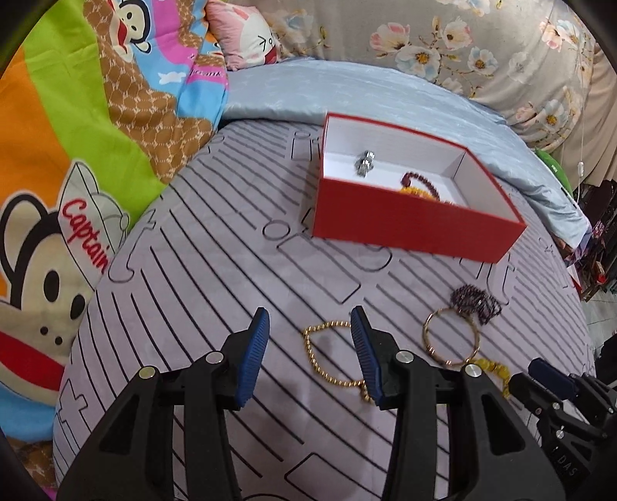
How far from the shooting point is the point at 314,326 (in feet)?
0.54

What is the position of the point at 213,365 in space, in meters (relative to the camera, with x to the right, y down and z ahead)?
(-0.033, 0.040, 0.070)

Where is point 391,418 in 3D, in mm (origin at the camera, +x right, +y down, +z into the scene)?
(56, 114, 124)

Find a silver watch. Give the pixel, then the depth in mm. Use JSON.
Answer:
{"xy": [364, 164], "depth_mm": 299}

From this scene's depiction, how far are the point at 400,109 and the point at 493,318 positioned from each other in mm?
489

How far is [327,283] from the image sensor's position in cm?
18.9

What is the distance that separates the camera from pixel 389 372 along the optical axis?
0.234ft

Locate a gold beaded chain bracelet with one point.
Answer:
(322, 357)

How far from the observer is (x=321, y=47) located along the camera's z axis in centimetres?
80.3

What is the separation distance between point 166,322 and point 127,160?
0.678ft

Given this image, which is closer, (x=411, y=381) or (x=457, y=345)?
(x=411, y=381)

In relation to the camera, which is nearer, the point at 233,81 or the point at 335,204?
the point at 335,204

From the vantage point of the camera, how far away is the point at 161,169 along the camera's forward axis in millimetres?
312

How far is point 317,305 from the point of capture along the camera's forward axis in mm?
175

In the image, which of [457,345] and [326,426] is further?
[457,345]

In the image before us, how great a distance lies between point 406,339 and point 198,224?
0.21 meters

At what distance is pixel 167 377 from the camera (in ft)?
0.22

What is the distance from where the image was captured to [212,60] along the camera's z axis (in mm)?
465

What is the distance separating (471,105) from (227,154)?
1202 millimetres
